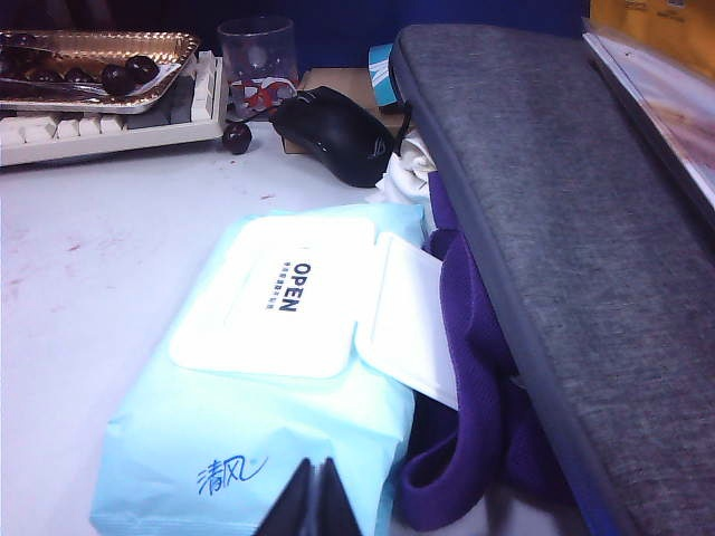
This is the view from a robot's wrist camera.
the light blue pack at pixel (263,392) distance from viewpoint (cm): 21.3
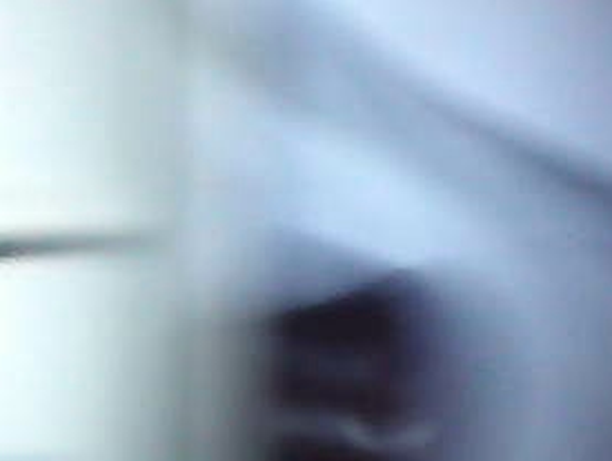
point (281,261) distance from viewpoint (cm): 10.4
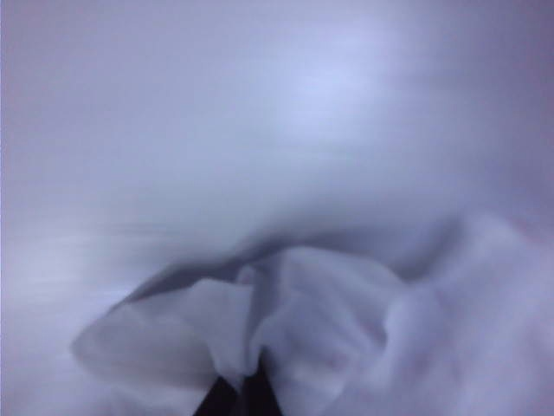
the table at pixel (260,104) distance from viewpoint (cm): 9.5
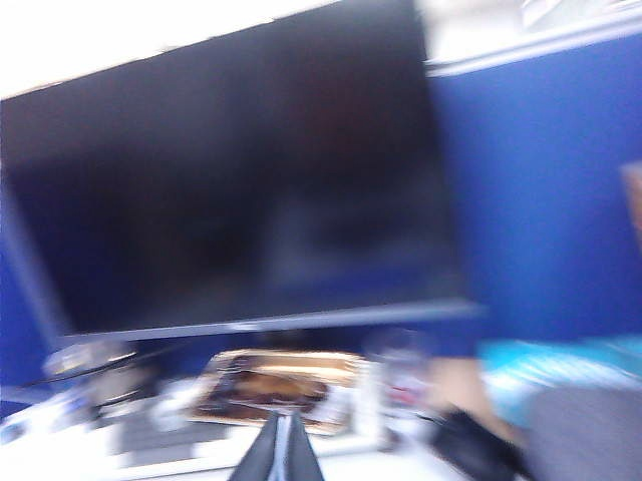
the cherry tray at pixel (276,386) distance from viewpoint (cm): 65.8
